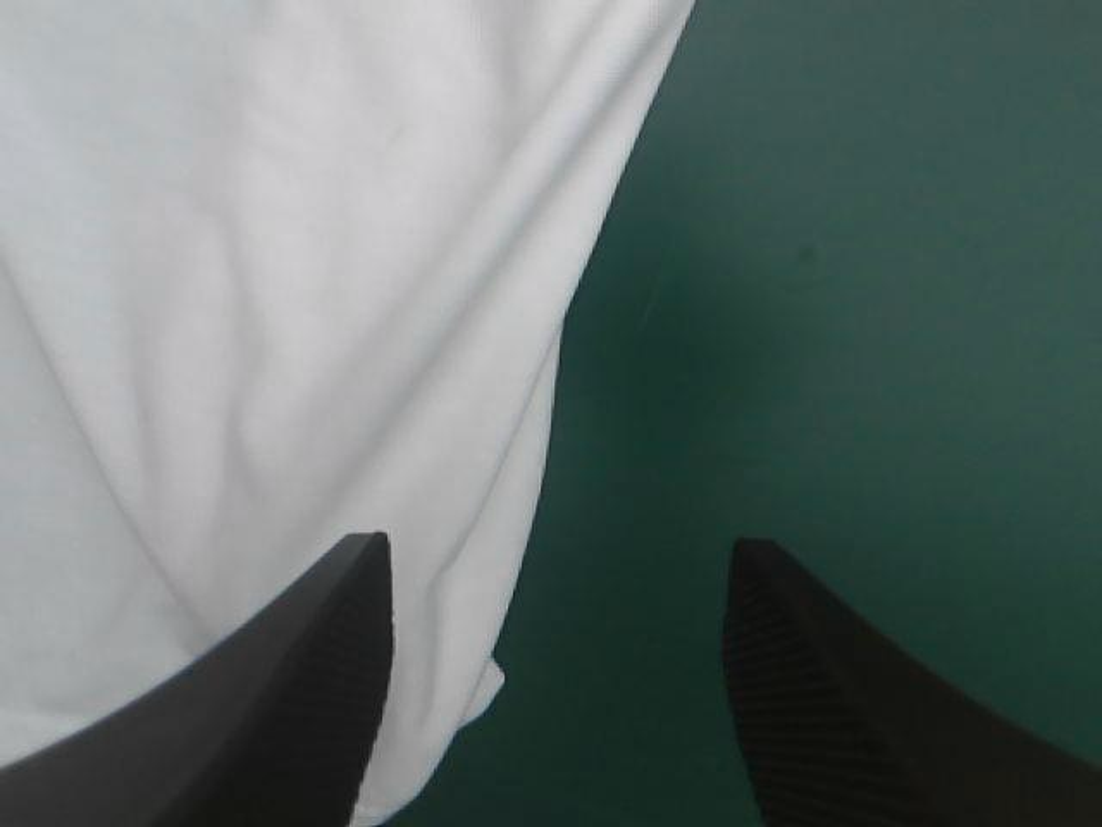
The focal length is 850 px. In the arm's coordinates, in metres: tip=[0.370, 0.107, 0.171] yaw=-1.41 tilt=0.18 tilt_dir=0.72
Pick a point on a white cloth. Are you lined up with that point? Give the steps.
White cloth: pixel (300, 224)
Going straight down, the gripper lands at: (589, 427)
Error right in the image ≈ -0.069 m
Error up in the image ≈ 0.049 m
Image right, in the arm's axes = (cos(yaw), sin(yaw)) = (cos(-1.41), sin(-1.41)) = (0.160, -0.987)
Image up, in the arm's axes = (-sin(yaw), cos(yaw)) = (0.987, 0.160)
Move = error right × image right + error up × image up = -0.069 × (0.160, -0.987) + 0.049 × (0.987, 0.160) = (0.037, 0.076) m
Goal = tip + move = (0.370, 0.107) + (0.037, 0.076) = (0.407, 0.183) m
Distance to move = √(0.037² + 0.076²) = 0.085 m
Lined up (within 0.02 m)? 0.085 ≥ 0.02, so no
